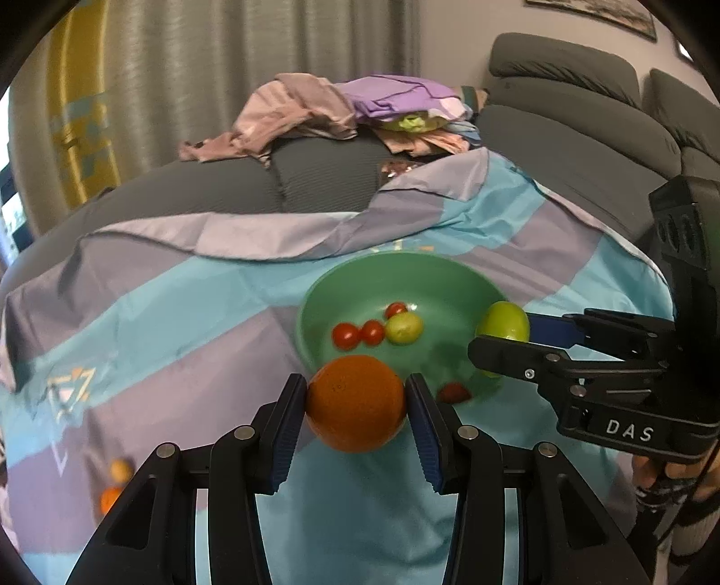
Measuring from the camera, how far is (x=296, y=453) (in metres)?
0.21

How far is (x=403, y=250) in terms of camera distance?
1.037 ft

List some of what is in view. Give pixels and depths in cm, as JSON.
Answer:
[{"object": "yellowish fruit", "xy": [405, 327], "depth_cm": 29.4}, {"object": "orange", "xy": [356, 403], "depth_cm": 10.3}, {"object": "round green plastic bowl", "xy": [315, 297], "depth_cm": 27.2}, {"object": "striped teal-and-grey sheet", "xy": [180, 315], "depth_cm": 35.6}]

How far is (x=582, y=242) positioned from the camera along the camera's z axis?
17.75 inches

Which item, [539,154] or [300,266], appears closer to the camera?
[300,266]

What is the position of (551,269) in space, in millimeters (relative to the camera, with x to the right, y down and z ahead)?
(375, -76, 443)

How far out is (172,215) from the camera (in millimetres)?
383

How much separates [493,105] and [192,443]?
1059mm

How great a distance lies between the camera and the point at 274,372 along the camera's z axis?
26.0 centimetres

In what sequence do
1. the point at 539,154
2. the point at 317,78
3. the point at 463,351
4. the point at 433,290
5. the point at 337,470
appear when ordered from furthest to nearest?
the point at 539,154
the point at 317,78
the point at 433,290
the point at 463,351
the point at 337,470

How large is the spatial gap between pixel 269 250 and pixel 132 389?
309mm

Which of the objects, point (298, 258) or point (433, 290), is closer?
point (433, 290)

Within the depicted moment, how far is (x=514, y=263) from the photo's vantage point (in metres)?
0.45

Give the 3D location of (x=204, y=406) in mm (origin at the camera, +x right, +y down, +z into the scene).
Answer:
(-160, 101, 244)

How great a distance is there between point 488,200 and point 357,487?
62.0 centimetres

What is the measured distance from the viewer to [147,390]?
0.780 ft

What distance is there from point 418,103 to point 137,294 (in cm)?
66.5

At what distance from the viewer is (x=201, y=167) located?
426mm
